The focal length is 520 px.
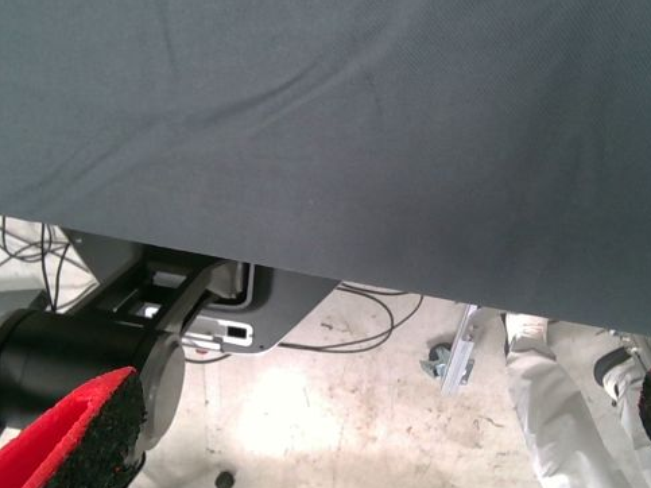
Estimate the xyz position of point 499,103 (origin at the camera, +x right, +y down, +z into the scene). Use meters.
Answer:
(0.065, -0.053, 0.194)

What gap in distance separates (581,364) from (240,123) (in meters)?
1.455

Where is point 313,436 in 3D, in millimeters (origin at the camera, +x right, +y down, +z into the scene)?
(-39, 619, 1653)

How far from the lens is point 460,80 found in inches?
7.52

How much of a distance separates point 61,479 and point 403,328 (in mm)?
1348

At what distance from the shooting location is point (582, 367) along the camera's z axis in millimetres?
1400

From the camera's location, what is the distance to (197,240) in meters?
0.242

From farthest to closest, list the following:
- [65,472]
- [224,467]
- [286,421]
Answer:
[224,467]
[286,421]
[65,472]

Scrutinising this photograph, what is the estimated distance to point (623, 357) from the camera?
1.314 metres

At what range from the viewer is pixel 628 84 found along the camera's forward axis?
7.25 inches

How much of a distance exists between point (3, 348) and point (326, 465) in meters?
1.418

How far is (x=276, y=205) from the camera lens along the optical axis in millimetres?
228

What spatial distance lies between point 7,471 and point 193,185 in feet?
0.552

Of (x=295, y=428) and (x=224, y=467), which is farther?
(x=224, y=467)

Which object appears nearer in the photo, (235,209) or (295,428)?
(235,209)

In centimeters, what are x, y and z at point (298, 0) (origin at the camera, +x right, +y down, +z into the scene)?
(-0.9, -8.4, 18.4)

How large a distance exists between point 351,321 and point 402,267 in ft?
3.811

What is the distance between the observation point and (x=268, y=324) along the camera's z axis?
3.288 ft

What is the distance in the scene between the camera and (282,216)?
0.230 meters

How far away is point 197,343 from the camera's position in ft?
3.457

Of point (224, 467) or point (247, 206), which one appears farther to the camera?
point (224, 467)

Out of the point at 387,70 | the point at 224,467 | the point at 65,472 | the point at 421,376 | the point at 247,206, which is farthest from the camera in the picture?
the point at 224,467

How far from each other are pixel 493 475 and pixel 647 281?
1674 millimetres
